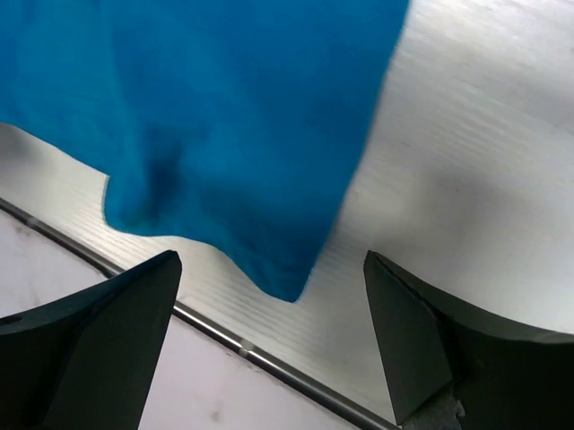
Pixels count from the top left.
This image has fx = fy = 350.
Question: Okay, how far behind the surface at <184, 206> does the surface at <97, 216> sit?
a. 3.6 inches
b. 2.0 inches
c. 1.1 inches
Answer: b.

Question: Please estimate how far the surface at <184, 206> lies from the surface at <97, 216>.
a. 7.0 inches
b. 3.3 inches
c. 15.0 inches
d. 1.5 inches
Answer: b.

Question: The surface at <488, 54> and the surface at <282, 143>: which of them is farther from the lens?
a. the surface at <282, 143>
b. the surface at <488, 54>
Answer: a.

